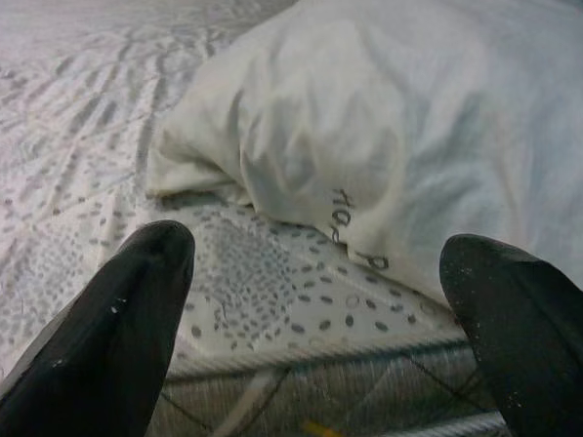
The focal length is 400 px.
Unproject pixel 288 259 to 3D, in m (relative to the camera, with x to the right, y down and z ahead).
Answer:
(-0.002, 0.031, 0.299)

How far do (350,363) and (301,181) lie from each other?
0.400ft

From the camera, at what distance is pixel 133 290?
6.8 centimetres

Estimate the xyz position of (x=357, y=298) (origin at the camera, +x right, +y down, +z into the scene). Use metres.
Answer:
(0.046, 0.056, 0.273)

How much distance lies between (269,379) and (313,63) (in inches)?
7.88

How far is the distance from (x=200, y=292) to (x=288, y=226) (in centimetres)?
9.4

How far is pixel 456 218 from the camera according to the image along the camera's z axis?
213 mm

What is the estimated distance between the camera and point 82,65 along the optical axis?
0.62 m

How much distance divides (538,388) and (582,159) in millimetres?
166

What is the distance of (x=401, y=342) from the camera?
247 millimetres

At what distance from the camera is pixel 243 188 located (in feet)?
1.14

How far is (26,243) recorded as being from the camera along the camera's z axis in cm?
30.4

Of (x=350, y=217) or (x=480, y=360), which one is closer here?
(x=480, y=360)

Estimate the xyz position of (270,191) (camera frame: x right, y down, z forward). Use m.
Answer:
(-0.016, -0.020, 0.295)

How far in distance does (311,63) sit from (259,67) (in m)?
0.04

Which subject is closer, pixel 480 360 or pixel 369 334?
pixel 480 360

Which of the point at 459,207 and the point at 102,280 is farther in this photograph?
the point at 459,207

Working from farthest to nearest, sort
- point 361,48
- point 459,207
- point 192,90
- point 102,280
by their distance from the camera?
point 192,90
point 361,48
point 459,207
point 102,280

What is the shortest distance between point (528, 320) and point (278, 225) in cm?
26.8

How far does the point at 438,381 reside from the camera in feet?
0.81

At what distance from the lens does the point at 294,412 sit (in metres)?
0.24

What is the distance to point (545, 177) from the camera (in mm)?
193

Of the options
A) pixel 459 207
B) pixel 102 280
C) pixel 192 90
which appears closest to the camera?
pixel 102 280
